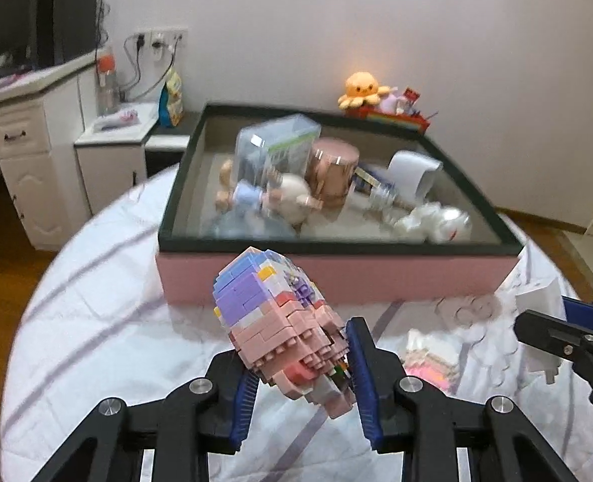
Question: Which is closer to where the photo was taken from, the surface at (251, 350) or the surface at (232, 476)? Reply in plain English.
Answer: From the camera's viewpoint, the closer of the surface at (251, 350) and the surface at (232, 476) is the surface at (251, 350).

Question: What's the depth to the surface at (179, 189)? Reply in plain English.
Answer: Measured from the camera, the surface at (179, 189) is 207 millimeters away.

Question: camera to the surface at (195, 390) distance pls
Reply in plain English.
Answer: The surface at (195, 390) sits 72 millimeters from the camera.

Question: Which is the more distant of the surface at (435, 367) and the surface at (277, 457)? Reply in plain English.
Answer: For the surface at (435, 367) versus the surface at (277, 457), the deeper object is the surface at (435, 367).

